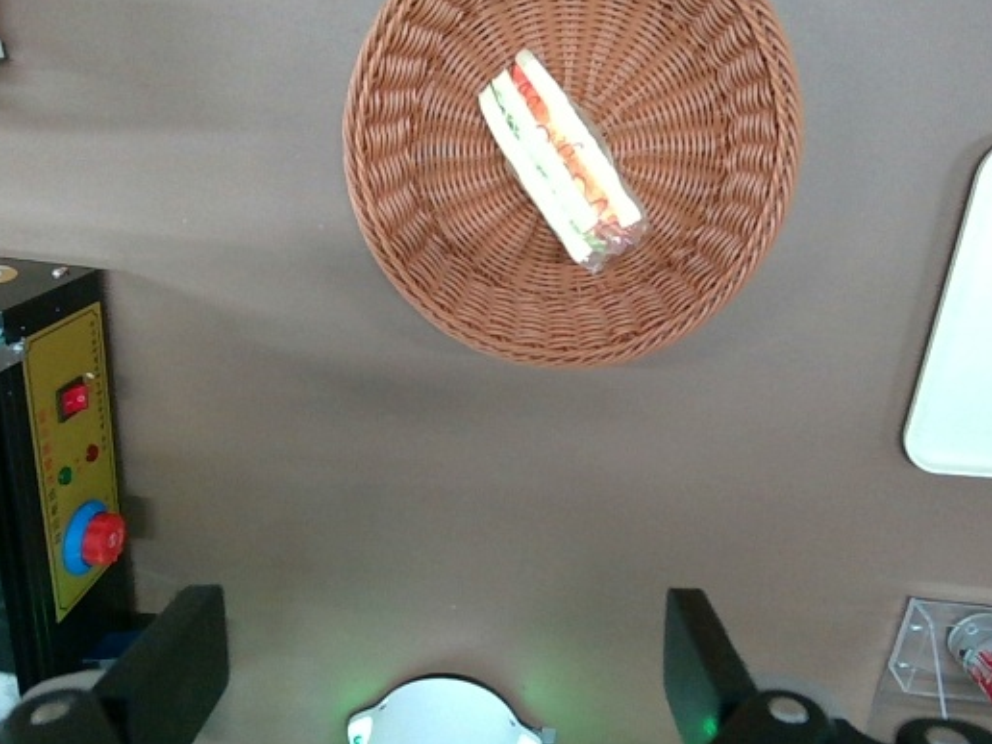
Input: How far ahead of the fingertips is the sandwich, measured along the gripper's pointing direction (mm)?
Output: 307
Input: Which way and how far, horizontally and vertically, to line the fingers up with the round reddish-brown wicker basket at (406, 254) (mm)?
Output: 55 left and 65 up
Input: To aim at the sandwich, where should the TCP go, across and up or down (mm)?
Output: 44 right and 125 up
